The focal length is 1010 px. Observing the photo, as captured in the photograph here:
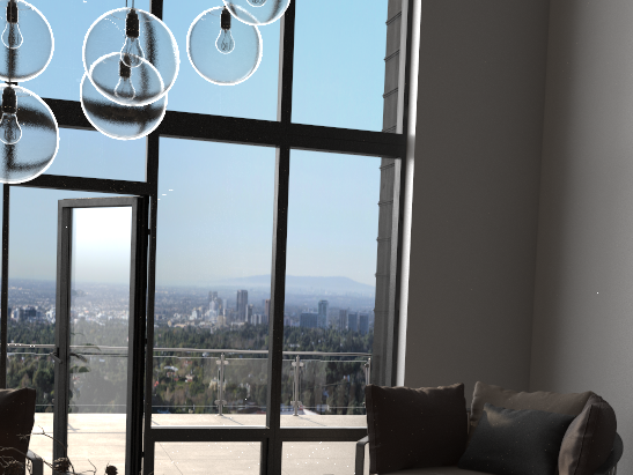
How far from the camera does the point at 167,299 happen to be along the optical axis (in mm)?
6765

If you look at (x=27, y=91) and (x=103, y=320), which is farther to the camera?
(x=103, y=320)

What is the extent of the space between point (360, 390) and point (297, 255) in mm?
1038

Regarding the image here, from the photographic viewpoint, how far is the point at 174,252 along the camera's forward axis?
22.3 feet

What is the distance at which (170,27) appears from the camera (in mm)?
6868

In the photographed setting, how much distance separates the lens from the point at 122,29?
2.60 metres

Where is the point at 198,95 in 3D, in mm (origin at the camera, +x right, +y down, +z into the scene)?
(-764, -915, 6890)

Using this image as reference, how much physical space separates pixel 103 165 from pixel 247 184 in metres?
0.93

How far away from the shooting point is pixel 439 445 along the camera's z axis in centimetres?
570

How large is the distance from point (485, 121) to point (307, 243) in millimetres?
1493

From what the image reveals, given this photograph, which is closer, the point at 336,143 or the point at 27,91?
the point at 27,91

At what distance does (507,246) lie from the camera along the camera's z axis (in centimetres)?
711

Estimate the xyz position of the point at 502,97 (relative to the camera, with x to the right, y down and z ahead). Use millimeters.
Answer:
(1297, -964, 7152)

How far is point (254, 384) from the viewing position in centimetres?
688

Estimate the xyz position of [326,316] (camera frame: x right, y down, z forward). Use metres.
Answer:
(0.07, 0.55, 7.03)

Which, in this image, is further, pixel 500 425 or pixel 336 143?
pixel 336 143

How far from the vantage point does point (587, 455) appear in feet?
15.9

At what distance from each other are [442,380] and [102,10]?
10.7 feet

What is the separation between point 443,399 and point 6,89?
3.83m

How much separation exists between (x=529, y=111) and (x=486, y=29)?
2.07ft

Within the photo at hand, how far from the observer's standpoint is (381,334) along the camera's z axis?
7129 mm

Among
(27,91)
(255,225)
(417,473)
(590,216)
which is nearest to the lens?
(27,91)

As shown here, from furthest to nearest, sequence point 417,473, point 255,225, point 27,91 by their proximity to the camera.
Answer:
1. point 255,225
2. point 417,473
3. point 27,91
